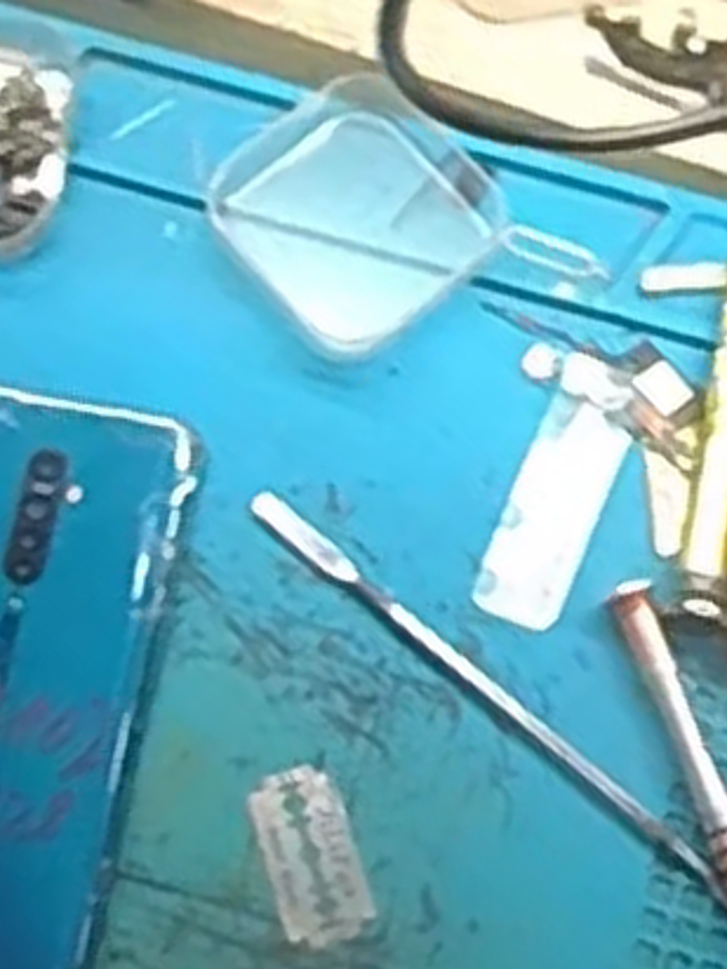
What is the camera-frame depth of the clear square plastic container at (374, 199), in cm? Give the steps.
Opposite edges: (274, 120), (438, 303)
Actual span across the view ≈ 6.4 cm
Span in the image = √((438 − 274)² + (303 − 120)²) = 246 px
Focal length ≈ 1730 px
Distance from the camera = focal length × actual span / span in the image = 1730 × 6.4 / 246 = 45.0 cm
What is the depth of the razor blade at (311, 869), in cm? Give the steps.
Opposite edges: (284, 769), (336, 945)
Actual span across the view ≈ 4.4 cm
Span in the image = √((336 − 284)² + (945 − 769)²) = 184 px
Distance from the camera = focal length × actual span / span in the image = 1730 × 4.4 / 184 = 41.4 cm
